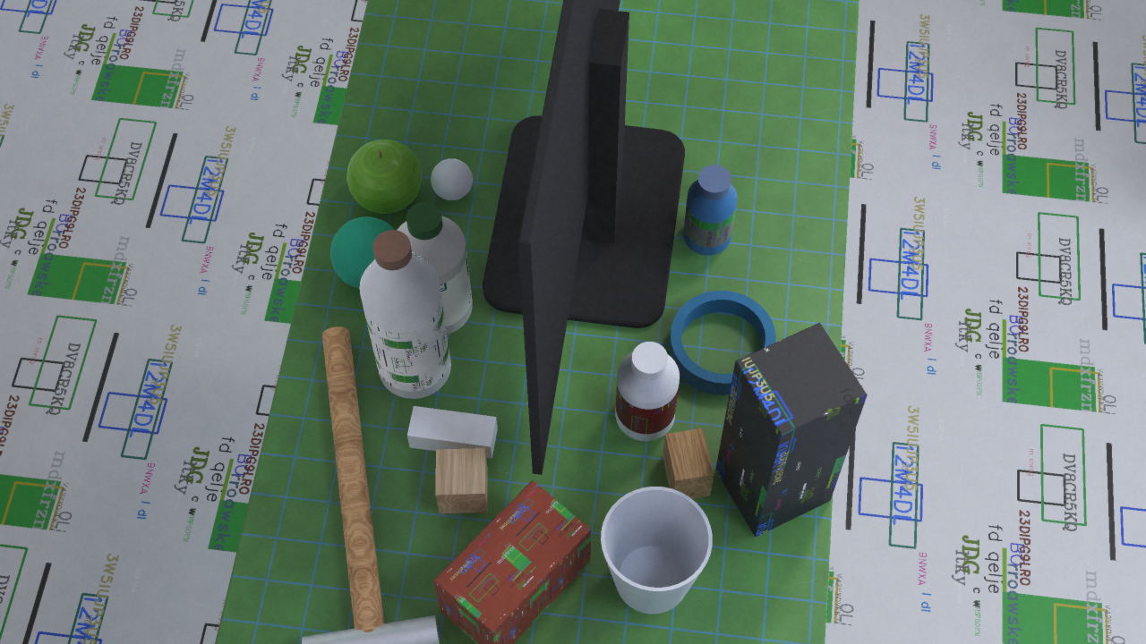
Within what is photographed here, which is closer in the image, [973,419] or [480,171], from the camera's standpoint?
[480,171]

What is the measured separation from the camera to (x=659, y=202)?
5.122 feet

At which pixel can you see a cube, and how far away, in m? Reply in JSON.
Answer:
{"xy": [461, 480], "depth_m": 1.389}

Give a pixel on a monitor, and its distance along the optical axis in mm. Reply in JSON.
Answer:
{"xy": [557, 206], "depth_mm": 1192}

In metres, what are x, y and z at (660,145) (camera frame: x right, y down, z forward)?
(0.085, -0.172, 1.593)

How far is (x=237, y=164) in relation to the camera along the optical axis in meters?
2.637

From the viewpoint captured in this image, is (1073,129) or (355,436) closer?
(355,436)

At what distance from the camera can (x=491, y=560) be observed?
1.318 m

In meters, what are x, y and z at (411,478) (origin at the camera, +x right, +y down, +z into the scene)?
(-0.141, 0.137, 1.436)

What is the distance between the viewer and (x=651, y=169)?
5.182 feet

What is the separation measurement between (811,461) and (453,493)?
0.302 meters

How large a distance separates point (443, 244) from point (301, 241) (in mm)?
1206

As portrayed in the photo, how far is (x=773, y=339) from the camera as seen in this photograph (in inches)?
58.03

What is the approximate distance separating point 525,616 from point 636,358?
23.1cm

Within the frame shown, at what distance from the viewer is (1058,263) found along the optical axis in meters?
2.543

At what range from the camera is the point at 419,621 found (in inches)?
53.10

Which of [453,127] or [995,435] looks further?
[995,435]

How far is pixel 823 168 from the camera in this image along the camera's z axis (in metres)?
1.591

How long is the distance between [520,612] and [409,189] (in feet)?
1.409
